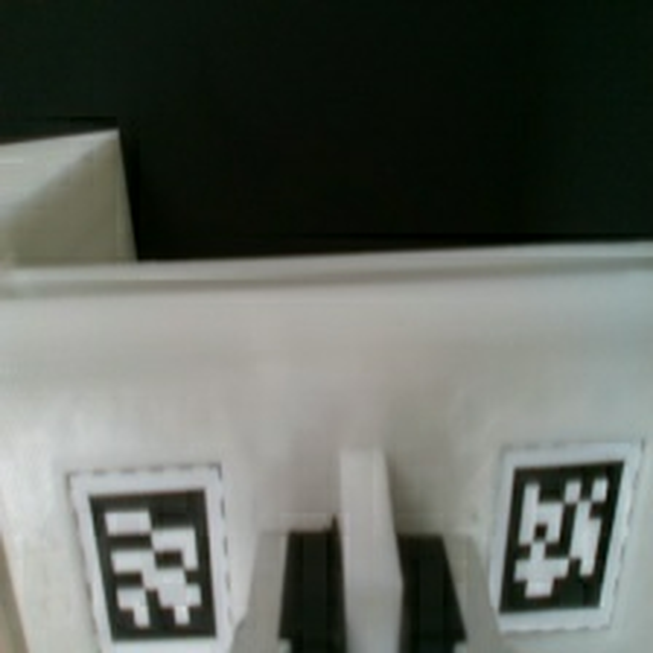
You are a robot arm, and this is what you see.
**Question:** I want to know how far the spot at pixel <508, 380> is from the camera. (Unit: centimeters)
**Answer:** approx. 10.5cm

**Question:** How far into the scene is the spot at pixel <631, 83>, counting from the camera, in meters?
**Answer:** approx. 0.119m

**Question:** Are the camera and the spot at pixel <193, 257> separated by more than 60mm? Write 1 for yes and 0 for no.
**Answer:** 1

